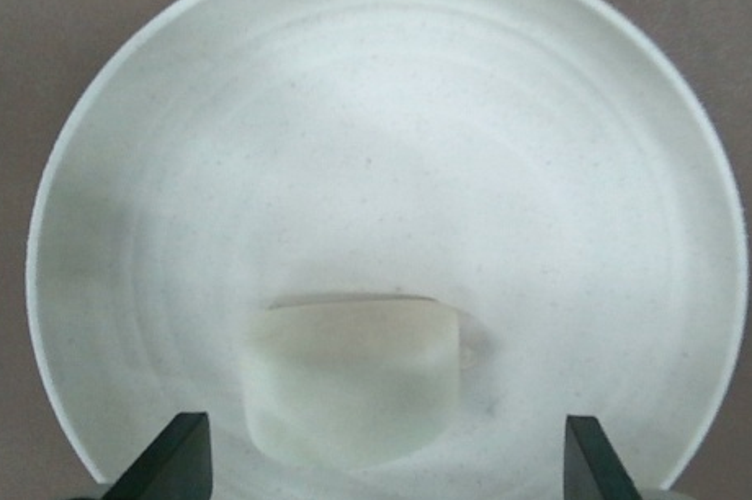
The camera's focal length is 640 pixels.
To grasp the pale bun, the gripper must open about 6.6 cm.
The pale bun sits 18.7 cm from the camera.
The distance from the camera to the plate is 18.4 cm.
